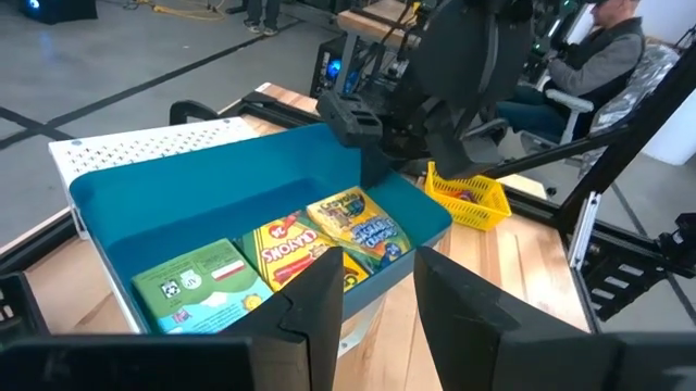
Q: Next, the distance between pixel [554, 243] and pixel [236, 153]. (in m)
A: About 0.66 m, straight-line.
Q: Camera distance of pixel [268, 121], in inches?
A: About 31 in from the camera.
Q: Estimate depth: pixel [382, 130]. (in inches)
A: Close to 12 in.
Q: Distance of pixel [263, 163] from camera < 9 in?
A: no
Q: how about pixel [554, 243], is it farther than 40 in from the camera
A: no
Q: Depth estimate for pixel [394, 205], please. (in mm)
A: Its depth is about 342 mm.
